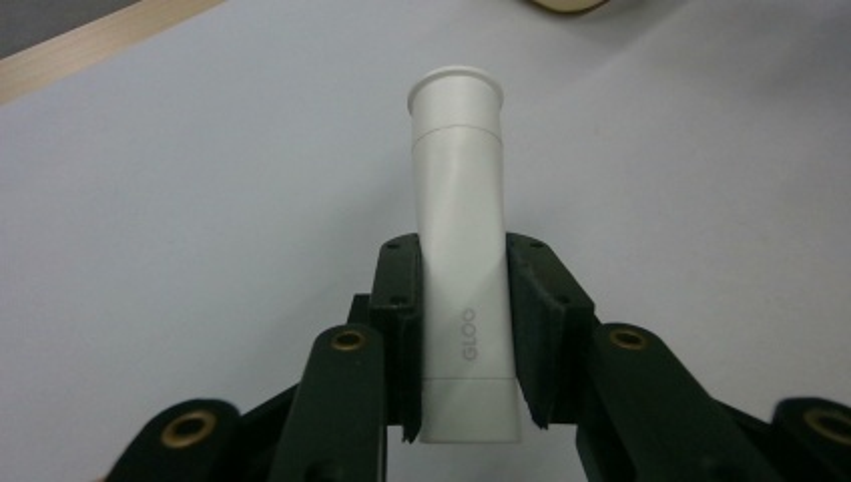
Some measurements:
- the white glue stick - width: 1.6 centimeters
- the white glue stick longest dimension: 7.5 centimeters
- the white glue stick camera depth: 8.9 centimeters
